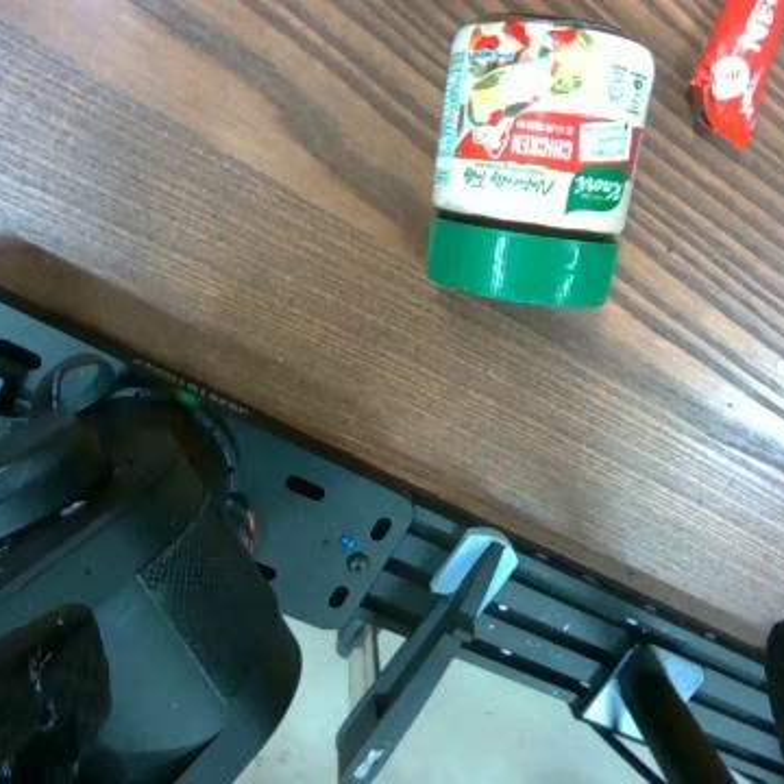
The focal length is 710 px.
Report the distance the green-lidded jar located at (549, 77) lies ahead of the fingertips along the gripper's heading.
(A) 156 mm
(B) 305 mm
A
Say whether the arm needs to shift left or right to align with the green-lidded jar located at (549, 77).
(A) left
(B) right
B
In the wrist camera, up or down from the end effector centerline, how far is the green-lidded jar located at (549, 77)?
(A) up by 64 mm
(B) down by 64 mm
A
